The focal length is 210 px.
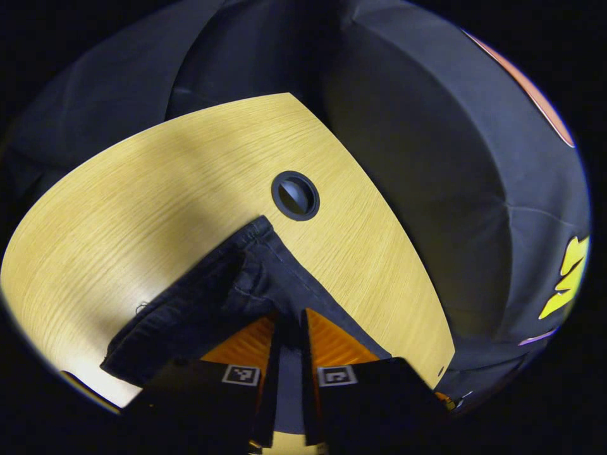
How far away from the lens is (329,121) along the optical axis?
0.846ft

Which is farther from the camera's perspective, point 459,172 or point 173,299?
point 459,172

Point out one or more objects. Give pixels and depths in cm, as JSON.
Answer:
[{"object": "dark jeans", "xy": [210, 303], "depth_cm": 11.6}, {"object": "light wooden table", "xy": [148, 189], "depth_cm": 11.3}]

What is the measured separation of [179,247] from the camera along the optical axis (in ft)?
0.389

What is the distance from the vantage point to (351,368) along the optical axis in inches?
2.51

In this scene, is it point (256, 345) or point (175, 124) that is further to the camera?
point (175, 124)

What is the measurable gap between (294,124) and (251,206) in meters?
0.158

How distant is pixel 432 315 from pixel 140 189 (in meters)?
0.528

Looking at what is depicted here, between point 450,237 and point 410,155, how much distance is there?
0.166 meters

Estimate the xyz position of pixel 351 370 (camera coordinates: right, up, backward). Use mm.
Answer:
(21, -67, -63)

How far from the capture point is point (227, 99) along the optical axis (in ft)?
1.023

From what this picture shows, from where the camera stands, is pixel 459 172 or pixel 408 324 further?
pixel 408 324

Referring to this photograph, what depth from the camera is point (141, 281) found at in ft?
0.312

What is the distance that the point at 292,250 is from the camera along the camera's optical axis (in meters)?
0.172

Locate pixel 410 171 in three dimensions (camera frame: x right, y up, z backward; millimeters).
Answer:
(148, 89, -244)

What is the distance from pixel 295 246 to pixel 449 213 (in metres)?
0.237

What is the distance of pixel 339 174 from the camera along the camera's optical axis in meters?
0.250

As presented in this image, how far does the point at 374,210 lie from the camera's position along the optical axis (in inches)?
10.76
